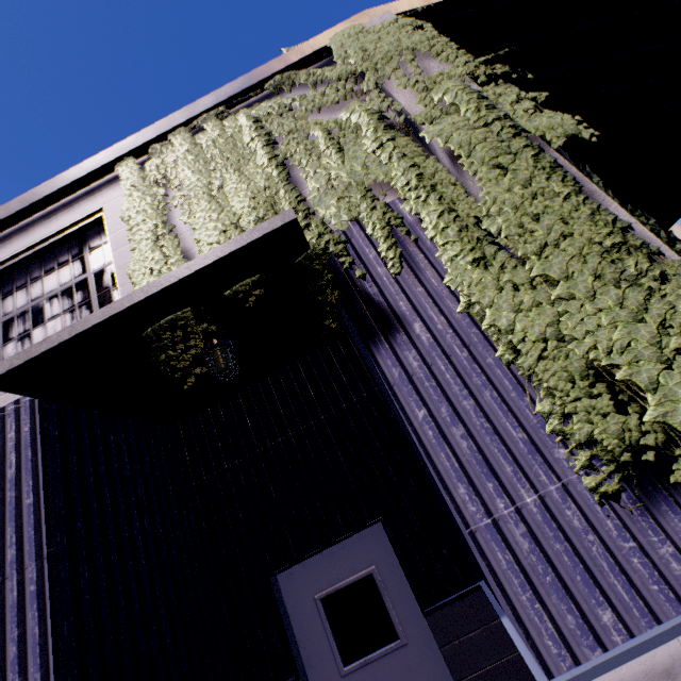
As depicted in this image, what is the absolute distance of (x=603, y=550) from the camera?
2.02m

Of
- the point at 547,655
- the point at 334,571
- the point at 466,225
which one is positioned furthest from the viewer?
the point at 334,571

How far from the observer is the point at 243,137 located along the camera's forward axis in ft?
13.0

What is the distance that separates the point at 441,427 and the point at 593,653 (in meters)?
1.41

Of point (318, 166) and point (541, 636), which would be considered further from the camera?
point (318, 166)

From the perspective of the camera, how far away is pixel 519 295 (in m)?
2.51

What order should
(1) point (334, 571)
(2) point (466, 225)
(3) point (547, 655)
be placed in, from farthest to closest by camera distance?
(1) point (334, 571) → (2) point (466, 225) → (3) point (547, 655)

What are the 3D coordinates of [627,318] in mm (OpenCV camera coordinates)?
(1811, -138, 2150)

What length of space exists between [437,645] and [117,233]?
5.70 m

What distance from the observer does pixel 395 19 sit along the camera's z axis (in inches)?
154

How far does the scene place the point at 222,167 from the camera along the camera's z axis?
388 centimetres

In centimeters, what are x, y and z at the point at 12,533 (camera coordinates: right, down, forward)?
(-272, 160, 283)

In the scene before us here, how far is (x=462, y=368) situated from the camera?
2.57 meters

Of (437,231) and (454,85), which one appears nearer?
(437,231)

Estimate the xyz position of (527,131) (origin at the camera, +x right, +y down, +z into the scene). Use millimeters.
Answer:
(1610, -1803, 2936)

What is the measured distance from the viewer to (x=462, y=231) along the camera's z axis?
2848 mm

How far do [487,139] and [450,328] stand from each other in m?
1.65

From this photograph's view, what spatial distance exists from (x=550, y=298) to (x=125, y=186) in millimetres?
4619

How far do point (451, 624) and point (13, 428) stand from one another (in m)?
4.80

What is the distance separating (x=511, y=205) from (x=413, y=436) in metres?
1.93

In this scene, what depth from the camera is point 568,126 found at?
2.88 metres

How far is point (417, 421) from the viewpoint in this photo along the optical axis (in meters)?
2.50
